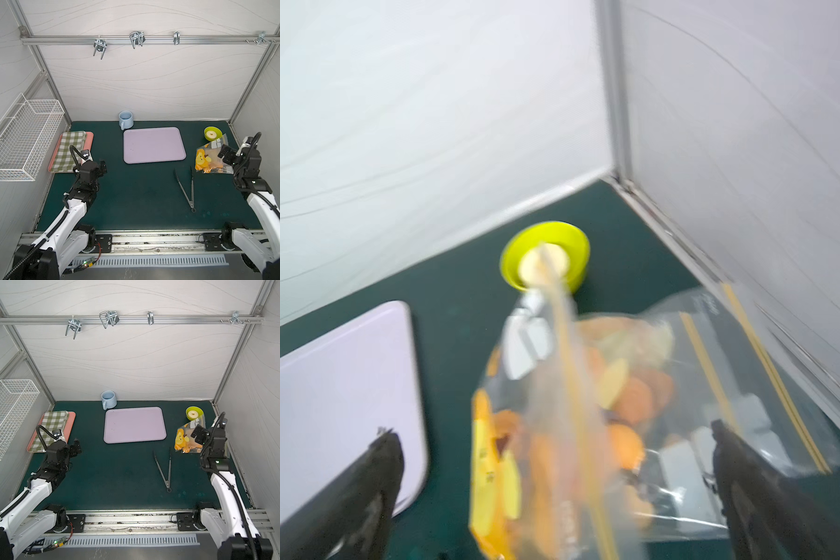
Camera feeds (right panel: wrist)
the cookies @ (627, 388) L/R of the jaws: Right.
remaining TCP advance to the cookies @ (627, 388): 16.8 centimeters.
